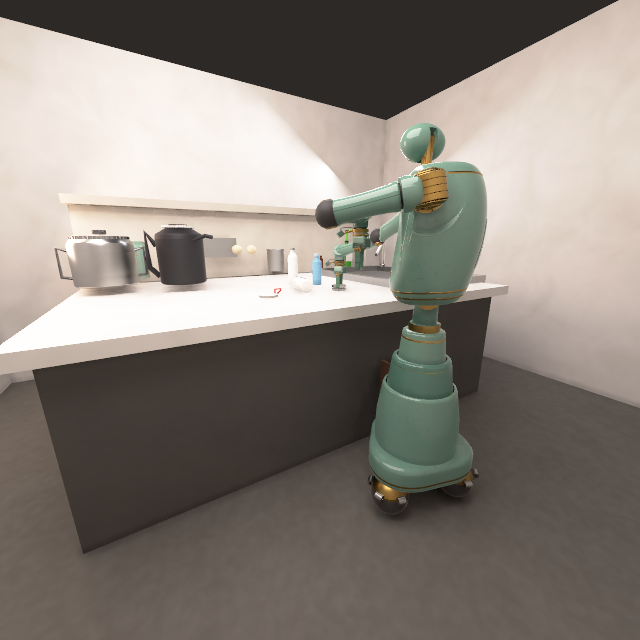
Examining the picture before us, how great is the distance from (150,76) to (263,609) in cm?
359.7

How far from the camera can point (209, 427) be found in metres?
1.239

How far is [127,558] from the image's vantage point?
3.548 feet

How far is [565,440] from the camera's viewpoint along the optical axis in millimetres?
1716

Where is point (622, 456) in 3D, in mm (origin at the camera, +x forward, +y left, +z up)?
(1586, -1651, -745)

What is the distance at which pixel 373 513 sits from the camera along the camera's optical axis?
1.257 m

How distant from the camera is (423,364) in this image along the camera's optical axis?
1158mm

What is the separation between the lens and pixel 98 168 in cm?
243.2

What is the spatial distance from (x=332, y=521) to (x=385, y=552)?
233 mm

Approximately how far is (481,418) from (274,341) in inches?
60.31

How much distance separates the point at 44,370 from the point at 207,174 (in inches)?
98.47

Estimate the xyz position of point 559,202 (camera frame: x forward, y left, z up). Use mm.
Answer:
(2289, -1887, 926)

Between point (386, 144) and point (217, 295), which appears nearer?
point (217, 295)

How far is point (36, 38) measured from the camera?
2108 millimetres

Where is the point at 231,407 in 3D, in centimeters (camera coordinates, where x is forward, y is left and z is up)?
(126.9, 38.7, -38.2)

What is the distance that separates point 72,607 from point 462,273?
1686 mm

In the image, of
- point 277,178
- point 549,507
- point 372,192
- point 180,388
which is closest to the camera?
point 372,192

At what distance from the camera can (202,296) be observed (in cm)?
166.3

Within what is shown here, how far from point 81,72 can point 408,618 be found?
3.812 meters

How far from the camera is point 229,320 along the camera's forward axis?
114.0cm

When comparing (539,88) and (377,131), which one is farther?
(377,131)

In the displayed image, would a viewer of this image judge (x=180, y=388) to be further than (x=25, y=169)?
No

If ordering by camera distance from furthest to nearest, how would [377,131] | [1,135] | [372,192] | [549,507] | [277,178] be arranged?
[377,131], [277,178], [1,135], [549,507], [372,192]
